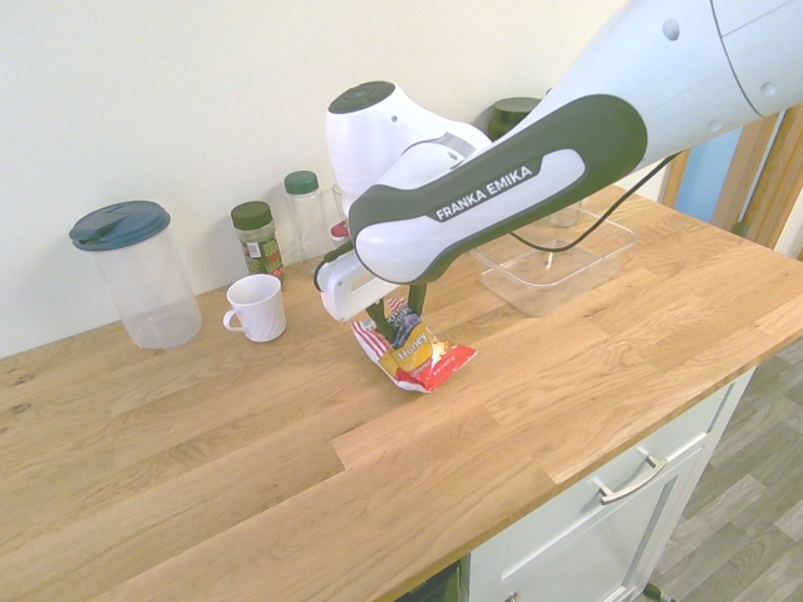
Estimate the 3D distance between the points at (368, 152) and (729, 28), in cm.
29.5
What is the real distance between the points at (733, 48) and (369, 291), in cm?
42.7
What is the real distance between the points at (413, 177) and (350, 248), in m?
0.173
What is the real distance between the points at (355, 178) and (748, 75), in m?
0.325
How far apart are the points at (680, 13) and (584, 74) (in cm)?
5.6
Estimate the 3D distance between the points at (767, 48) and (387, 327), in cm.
51.0
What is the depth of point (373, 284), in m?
0.612
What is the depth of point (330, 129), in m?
0.480
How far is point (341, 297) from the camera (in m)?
0.590
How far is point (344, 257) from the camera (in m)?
0.577
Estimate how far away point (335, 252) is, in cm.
56.7
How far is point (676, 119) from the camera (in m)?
0.298
